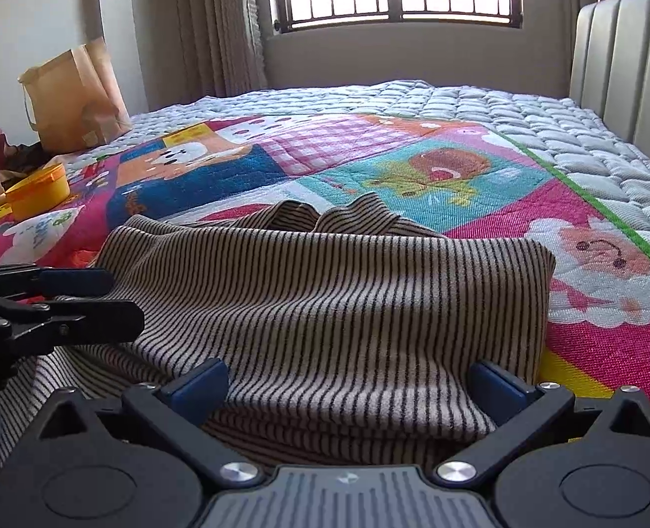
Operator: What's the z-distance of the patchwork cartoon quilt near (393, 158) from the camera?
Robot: The estimated depth of the patchwork cartoon quilt near (393, 158) from the camera is 405 mm.
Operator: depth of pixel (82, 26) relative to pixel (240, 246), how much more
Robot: Compared with pixel (240, 246), pixel (82, 26) is farther from the lens by 1079 mm.
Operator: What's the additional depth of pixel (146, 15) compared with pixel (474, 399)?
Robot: Pixel (146, 15) sits deeper in the scene than pixel (474, 399), by 1533 mm.
